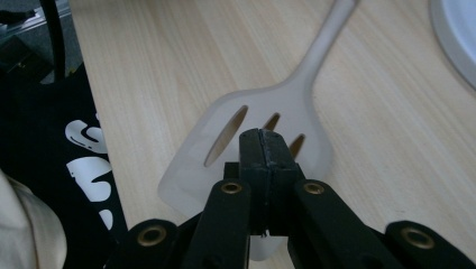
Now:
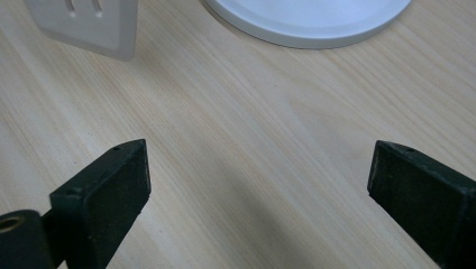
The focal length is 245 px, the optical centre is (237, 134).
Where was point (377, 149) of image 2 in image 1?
on the gripper
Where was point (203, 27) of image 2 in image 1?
[446, 96]
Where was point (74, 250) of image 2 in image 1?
on the gripper
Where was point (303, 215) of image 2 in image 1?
out of view
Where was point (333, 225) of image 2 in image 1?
out of view
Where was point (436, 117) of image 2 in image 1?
out of view
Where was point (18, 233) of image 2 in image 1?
on the gripper
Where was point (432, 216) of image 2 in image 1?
on the gripper
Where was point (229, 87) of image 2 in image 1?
out of view
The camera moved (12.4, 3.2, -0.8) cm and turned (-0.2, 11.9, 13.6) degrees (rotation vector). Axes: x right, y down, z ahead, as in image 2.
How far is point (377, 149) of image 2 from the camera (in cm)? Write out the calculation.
Same point in image 1: it moves with the camera, so can't triangulate
Depth by eye: about 9.1 cm
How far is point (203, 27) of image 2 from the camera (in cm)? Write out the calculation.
Same point in image 1: (446, 96)
Lens distortion: small
Corrected for the turn = (446, 96) rotated by (0.2, -11.9, -13.6) degrees = (359, 64)
Parallax in x = 359 - 203 = 156 px
Pixels from centre = 359 - 237 = 122 px
Depth = (focal length * move right - pixels from centre * move ahead) / parallax = (245 * 12.4 - 122 * (-0.8)) / 156 = (3038 - (-97.6)) / 156 = 3135.6 / 156 = 20.1 cm
